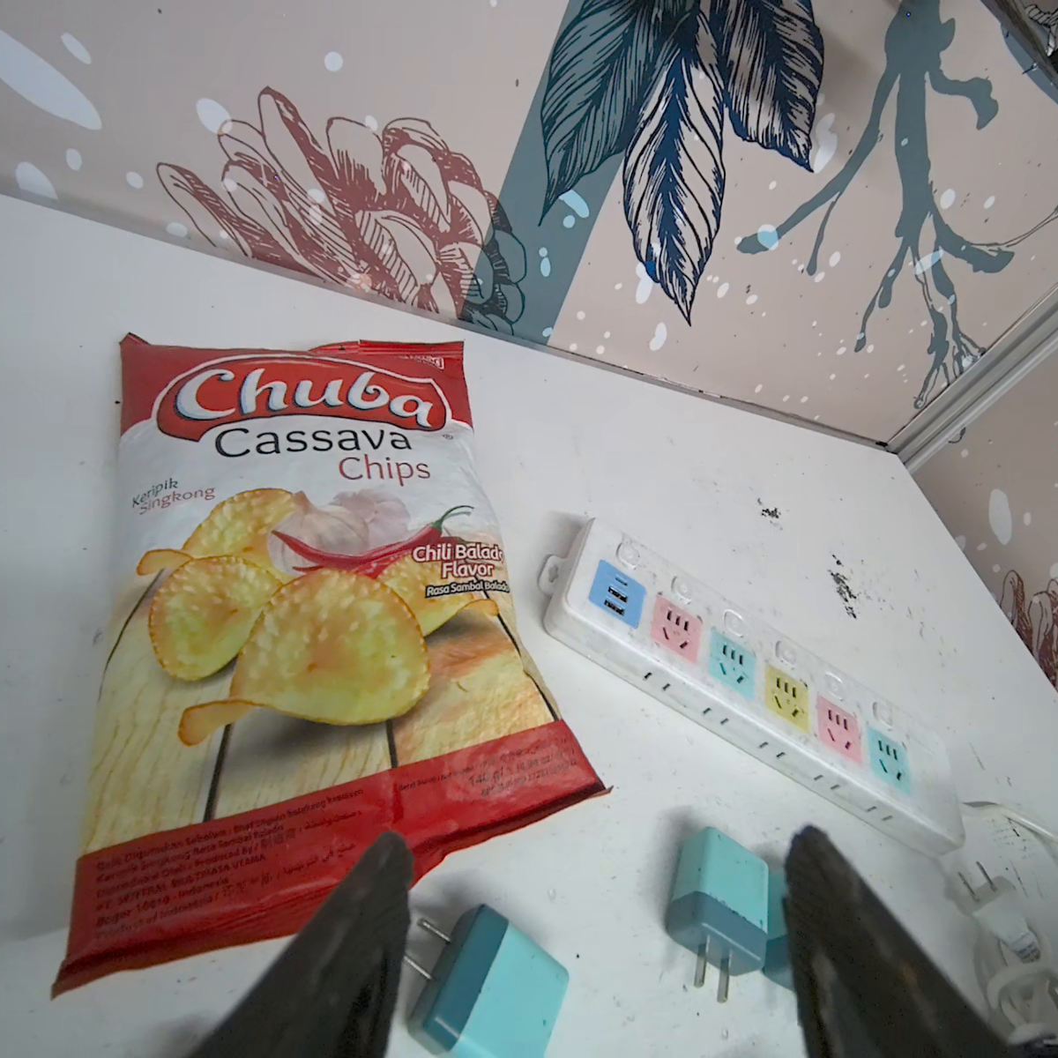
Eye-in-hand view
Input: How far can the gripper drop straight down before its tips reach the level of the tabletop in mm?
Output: The drop is 184 millimeters.
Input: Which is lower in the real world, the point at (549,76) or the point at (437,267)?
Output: The point at (437,267) is lower.
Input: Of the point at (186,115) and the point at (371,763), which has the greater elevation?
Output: It's the point at (186,115).
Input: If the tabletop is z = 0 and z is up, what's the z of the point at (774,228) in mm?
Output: It's 154 millimeters up.
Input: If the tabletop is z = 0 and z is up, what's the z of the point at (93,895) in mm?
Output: It's 27 millimeters up.
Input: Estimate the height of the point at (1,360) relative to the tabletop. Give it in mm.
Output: It's 0 millimeters up.
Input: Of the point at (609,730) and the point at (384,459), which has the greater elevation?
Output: It's the point at (384,459).
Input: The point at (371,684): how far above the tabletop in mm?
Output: Its height is 46 millimeters.
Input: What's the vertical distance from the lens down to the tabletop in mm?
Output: The camera is at 276 millimeters.
